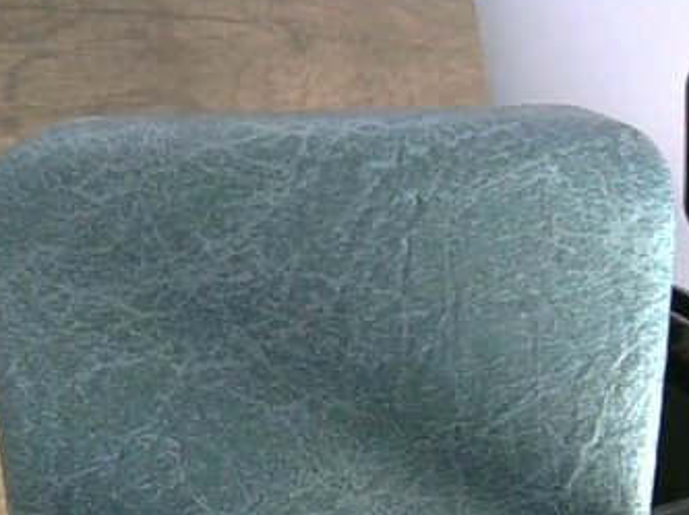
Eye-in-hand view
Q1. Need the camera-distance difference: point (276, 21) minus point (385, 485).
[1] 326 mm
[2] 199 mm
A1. [1]

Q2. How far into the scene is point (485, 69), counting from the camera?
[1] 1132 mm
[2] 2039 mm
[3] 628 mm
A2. [3]

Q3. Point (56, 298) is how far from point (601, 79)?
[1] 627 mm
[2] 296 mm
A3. [1]

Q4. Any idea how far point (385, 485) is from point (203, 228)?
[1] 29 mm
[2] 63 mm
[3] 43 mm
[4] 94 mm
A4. [1]

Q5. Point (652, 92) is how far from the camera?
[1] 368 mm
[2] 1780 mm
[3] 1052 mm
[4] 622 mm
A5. [4]

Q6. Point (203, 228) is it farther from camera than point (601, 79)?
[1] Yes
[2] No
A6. [2]

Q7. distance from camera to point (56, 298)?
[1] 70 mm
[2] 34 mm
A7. [1]

